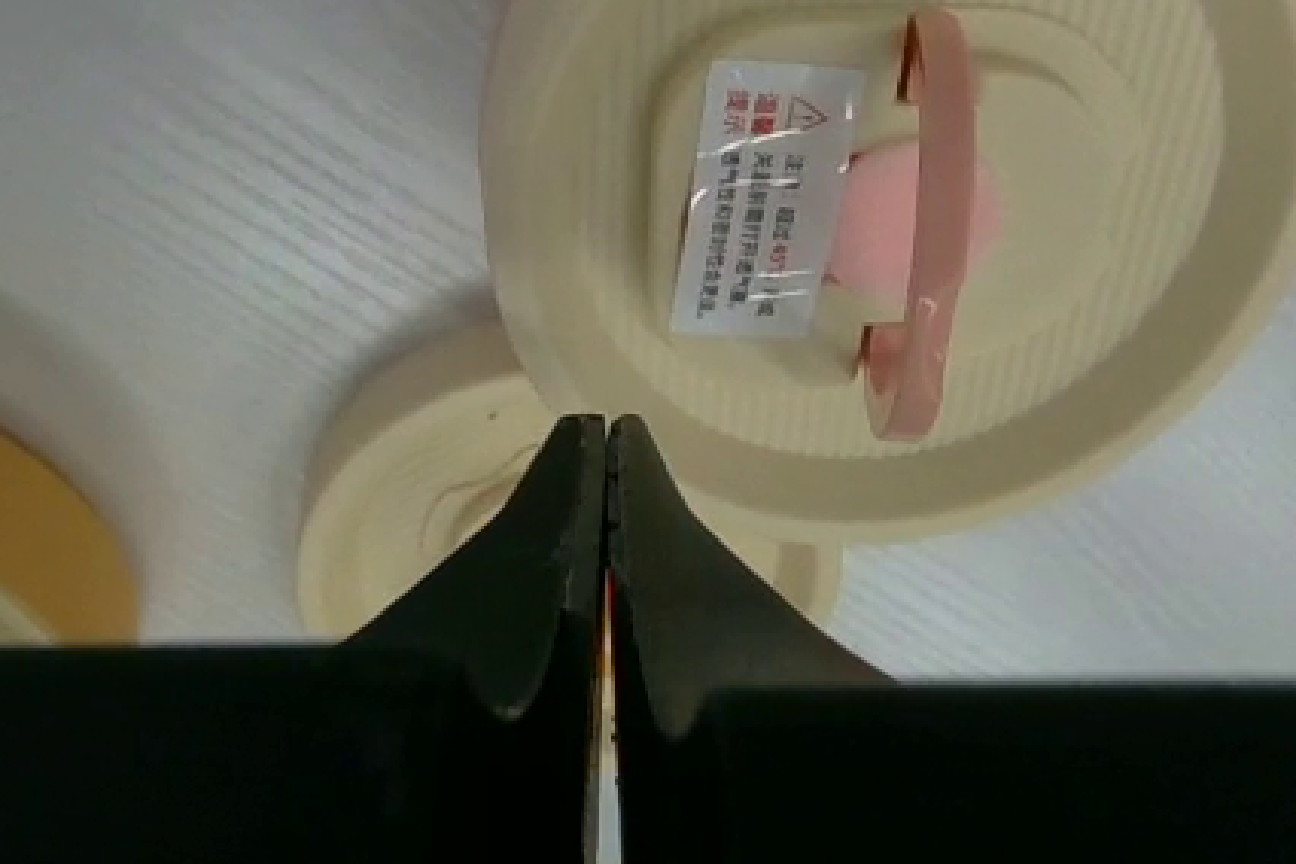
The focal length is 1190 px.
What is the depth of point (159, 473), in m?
0.25
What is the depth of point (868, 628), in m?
0.29
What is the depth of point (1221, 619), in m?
0.29
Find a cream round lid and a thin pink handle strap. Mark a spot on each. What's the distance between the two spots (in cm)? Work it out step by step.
Cream round lid: at (914, 98), depth ≈ 15.2 cm
Thin pink handle strap: at (905, 357), depth ≈ 16.2 cm
Gap in the image plane ≈ 3.4 cm
Depth gap = 16.2 − 15.2 = 1.0 cm
Total distance = √(gap in the image plane² + depth gap²) = √(3.4² + 1.0²) = 3.5 cm
